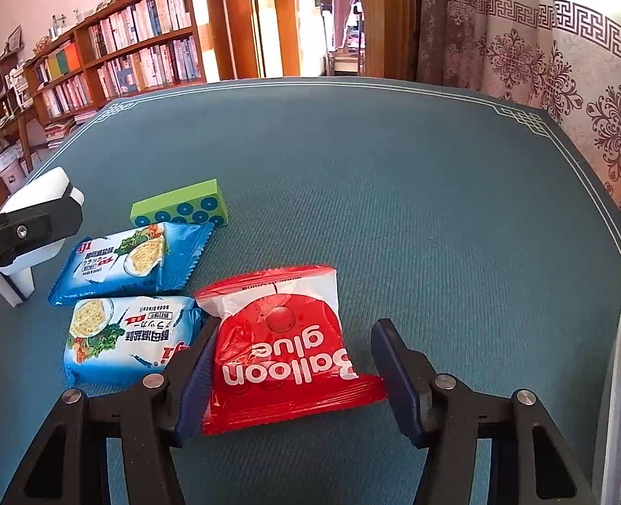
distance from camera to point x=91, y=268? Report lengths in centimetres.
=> Looks like 14.2 centimeters.
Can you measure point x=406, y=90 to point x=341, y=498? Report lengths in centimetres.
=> My estimate is 40.8 centimeters.
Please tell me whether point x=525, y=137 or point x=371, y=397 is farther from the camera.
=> It would be point x=525, y=137.
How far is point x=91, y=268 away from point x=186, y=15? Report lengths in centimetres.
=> Just about 129.3 centimeters.
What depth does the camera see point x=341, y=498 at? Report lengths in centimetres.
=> About 8.6 centimeters from the camera.
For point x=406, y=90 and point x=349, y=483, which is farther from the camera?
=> Point x=406, y=90 is the more distant one.
